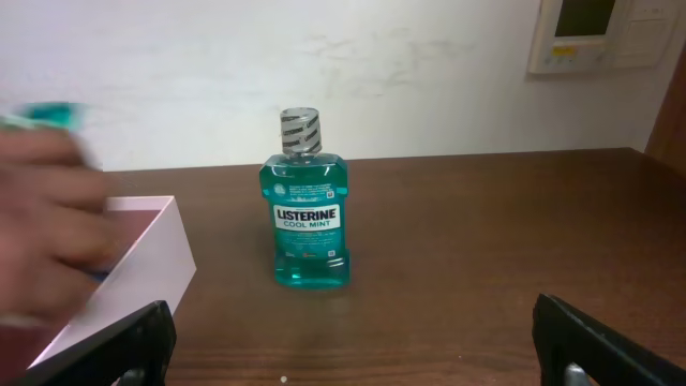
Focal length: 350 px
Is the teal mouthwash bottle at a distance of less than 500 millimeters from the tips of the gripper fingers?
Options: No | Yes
Yes
